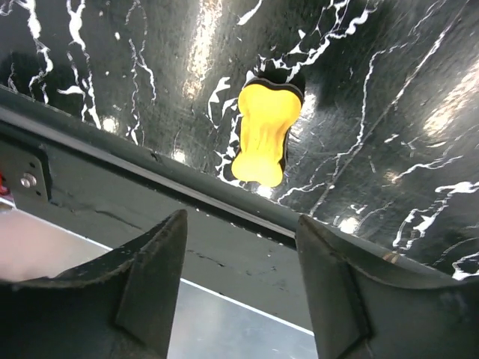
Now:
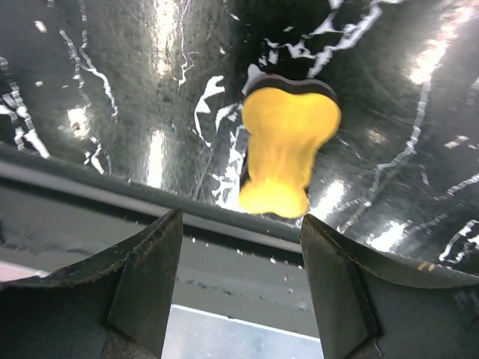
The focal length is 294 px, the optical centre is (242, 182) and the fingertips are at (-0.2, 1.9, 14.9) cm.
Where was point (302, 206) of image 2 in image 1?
[279, 178]
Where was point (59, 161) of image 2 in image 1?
[108, 133]
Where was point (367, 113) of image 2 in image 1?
[326, 111]
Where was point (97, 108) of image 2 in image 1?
[142, 93]
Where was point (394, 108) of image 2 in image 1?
[345, 109]
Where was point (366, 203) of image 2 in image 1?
[331, 186]
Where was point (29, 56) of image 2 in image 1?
[105, 54]
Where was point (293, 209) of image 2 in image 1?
[272, 179]
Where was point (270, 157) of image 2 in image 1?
[256, 135]
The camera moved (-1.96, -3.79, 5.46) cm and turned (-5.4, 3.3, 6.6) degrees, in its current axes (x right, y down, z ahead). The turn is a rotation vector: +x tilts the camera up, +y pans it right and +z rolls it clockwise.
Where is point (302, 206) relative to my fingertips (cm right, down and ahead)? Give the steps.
Match in image 1: (279, 178)
Lens distortion: small
Without the rotation = (279, 178) rotated by (5.4, -3.3, -6.6) degrees = (260, 147)
Shift in y = 147 − 206 = -59 px
Pixels from centre = 147 − 182 = -35 px
Depth = (focal length × move down − pixels from centre × move ahead) / shift = (294 × (-3.79) − (-35) × 5.46) / (-59) = (-1114.26 − (-191.1)) / (-59) = -923.16 / (-59) = 15.6 cm
Right of the camera = (x − centre x) × depth / focal length = (302 − 242) × 15.6 / 294 = 3.2 cm
Down from the camera = (y − centre y) × depth / focal length = (206 − 182) × 15.6 / 294 = 1.3 cm
From the fingertips = (right, down, depth) − fingertips = (3.2, 1.3, 15.6) − (-0.2, 1.9, 14.9) = (3.4, -0.6, 0.7) cm
Would closing now pinch that exact spot? maybe
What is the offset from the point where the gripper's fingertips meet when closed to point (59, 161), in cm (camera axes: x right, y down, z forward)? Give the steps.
Match in image 1: (108, 133)
Lens distortion: small
Without the rotation = (108, 133) rotated by (5.4, -3.3, -6.6) degrees = (78, 120)
Shift in y = 120 − 161 = -41 px
Pixels from centre = 120 − 182 = -62 px
Depth = (focal length × move down − pixels from centre × move ahead) / shift = (294 × (-3.79) − (-62) × 5.46) / (-41) = (-1114.26 − (-338.52)) / (-41) = -775.74 / (-41) = 18.9 cm
Right of the camera = (x − centre x) × depth / focal length = (59 − 242) × 18.9 / 294 = -11.8 cm
Down from the camera = (y − centre y) × depth / focal length = (161 − 182) × 18.9 / 294 = -1.3 cm
From the fingertips = (right, down, depth) − fingertips = (-11.8, -1.3, 18.9) − (-0.2, 1.9, 14.9) = (-11.6, -3.2, 4.0) cm
Would closing now pinch that exact spot? no
